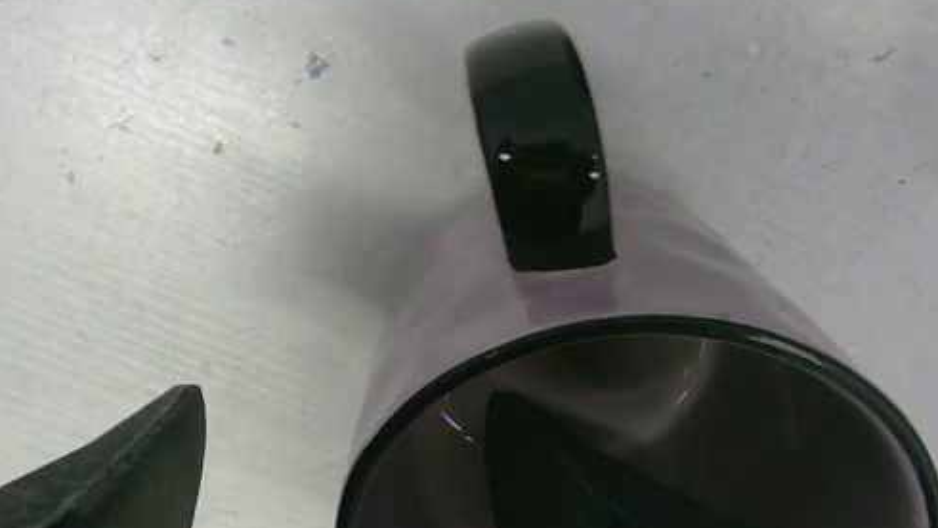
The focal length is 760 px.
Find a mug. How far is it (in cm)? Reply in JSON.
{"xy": [574, 291], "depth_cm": 10.2}
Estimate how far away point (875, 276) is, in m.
0.174
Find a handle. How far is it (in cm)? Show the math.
Location: (539, 131)
Edge pixels: (514, 25), (570, 269)
Size in the image = sqrt((570 - 514)^2 + (269 - 25)^2) = 250 px
Actual size ≈ 3.5 cm
Distance = focal length * actual size / size in the image = 760 * 3.5 / 250 = 10.6 cm
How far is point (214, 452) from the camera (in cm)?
21.9
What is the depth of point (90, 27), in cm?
17.0
